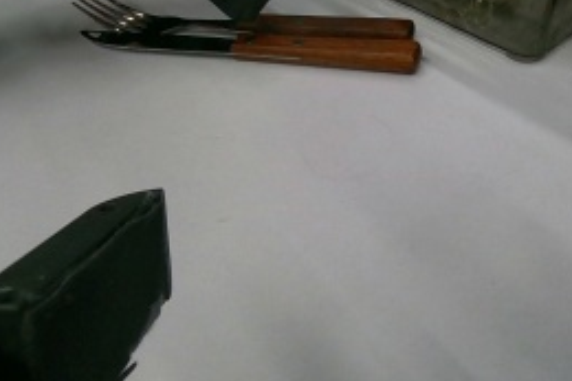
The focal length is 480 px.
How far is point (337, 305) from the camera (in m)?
0.154
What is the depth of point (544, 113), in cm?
20.1
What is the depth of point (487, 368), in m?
0.135
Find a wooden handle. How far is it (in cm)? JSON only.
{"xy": [366, 53], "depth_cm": 22.9}
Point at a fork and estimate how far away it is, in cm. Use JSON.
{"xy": [122, 18], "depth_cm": 29.4}
